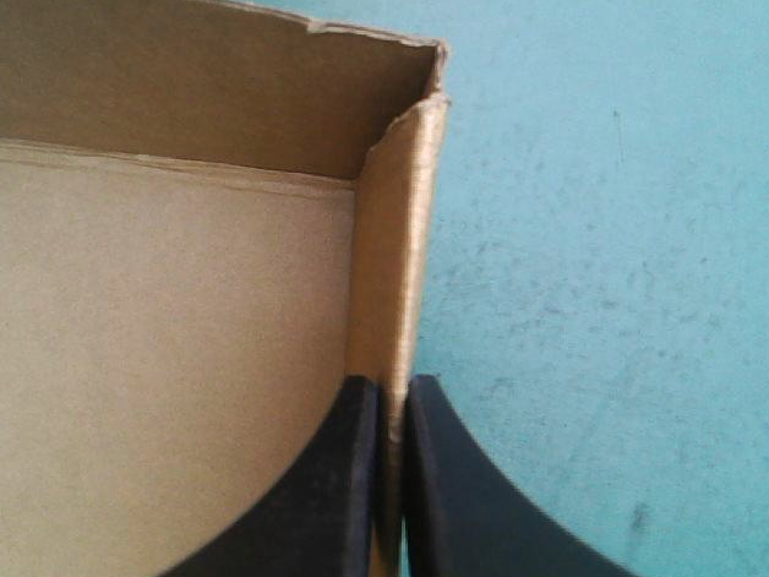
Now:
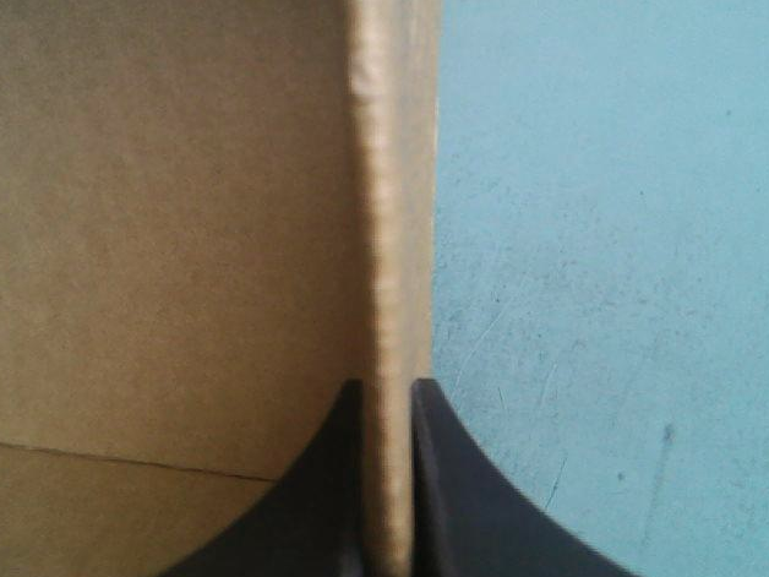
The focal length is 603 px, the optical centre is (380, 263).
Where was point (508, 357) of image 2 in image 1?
hidden
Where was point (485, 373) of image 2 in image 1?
hidden
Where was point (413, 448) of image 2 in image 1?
on the gripper
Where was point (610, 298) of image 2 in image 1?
[574, 271]
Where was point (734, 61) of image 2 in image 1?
out of view
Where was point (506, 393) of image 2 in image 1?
hidden
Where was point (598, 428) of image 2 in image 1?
[543, 496]
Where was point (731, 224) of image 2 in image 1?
out of view
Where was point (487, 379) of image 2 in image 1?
hidden
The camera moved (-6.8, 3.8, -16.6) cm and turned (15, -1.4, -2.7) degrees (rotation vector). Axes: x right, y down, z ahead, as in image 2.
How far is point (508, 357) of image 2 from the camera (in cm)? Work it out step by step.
In image 1: hidden, so can't triangulate
Estimated depth ~ 34.9 cm
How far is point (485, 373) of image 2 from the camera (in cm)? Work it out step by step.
In image 1: hidden, so can't triangulate
Estimated depth ~ 34.6 cm
